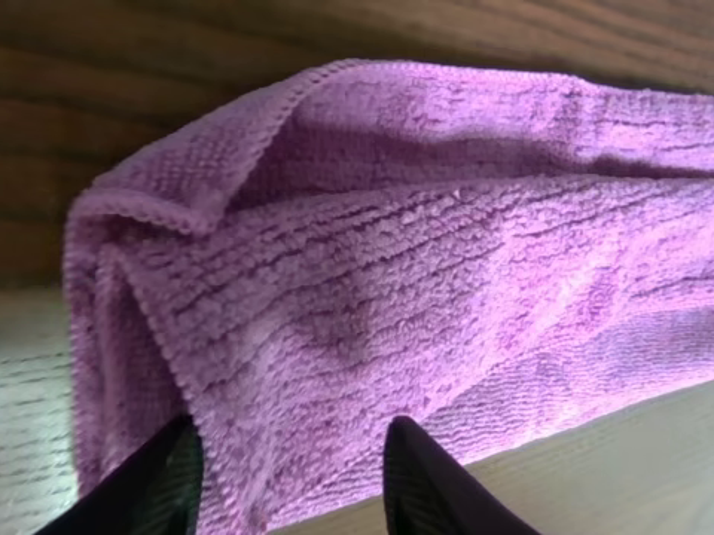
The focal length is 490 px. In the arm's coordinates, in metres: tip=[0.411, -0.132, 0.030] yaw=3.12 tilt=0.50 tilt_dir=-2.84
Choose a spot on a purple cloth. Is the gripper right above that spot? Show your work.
Purple cloth: at (442, 244)
Spot straight below the gripper: (271, 421)
Gap right in the picture: about 0.048 m
Gap up in the picture: about 0.031 m
Picture right, in the arm's axes = (cos(yaw), sin(yaw)) = (cos(3.12), sin(3.12)) = (-1.000, 0.022)
Picture up, in the arm's axes = (-sin(yaw), cos(yaw)) = (-0.022, -1.000)
Move = gap right * picture right + gap up * picture up = 0.048 * (-1.000, 0.022) + 0.031 * (-0.022, -1.000) = (-0.049, -0.030) m
Goal = tip + move = (0.411, -0.132) + (-0.049, -0.030) = (0.362, -0.162) m
Distance to move = sqrt((-0.049)^2 + (-0.030)^2) = 0.057 m
Lined up (within 0.02 m)? 0.057 >= 0.02, so no
